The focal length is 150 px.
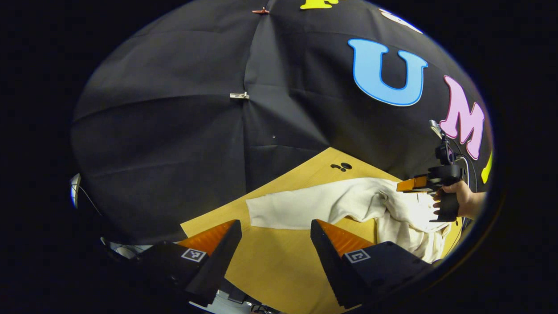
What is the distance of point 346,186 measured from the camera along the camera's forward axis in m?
0.455

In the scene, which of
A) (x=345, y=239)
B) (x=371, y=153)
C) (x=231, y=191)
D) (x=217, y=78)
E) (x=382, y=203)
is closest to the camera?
(x=345, y=239)

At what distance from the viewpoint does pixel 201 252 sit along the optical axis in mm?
65

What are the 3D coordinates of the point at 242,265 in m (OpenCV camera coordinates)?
(-0.070, 0.233, 0.189)

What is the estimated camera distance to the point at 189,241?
0.266 feet

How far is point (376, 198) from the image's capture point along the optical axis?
386mm

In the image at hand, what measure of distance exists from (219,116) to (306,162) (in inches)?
17.53

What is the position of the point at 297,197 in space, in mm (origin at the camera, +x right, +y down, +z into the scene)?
(51, 131, 383)

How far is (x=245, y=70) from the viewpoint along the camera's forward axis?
561mm

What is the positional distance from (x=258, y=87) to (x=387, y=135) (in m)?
0.647

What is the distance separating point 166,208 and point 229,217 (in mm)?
481

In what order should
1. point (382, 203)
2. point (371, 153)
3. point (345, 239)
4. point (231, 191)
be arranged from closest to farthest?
1. point (345, 239)
2. point (382, 203)
3. point (371, 153)
4. point (231, 191)

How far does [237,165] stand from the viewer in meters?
0.706

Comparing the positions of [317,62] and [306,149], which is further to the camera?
[306,149]

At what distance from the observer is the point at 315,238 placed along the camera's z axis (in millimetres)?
125

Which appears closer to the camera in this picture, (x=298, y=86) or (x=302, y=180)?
(x=302, y=180)

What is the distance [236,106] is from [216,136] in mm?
180

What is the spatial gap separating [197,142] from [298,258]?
0.591 metres

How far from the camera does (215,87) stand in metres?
0.500

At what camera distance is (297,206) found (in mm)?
352

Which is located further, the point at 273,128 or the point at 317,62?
the point at 273,128

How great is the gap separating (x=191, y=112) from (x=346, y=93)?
25.64 inches

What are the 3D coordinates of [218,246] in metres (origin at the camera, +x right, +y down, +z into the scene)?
(-0.048, 0.080, 0.084)
